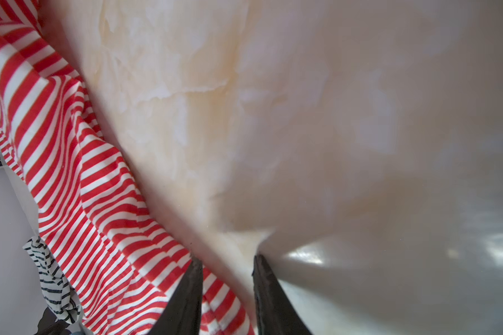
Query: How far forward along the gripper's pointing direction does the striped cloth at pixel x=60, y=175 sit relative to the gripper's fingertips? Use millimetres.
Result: Approx. 68 millimetres.
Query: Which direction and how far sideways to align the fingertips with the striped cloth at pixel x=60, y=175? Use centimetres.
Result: 13.2 centimetres left.
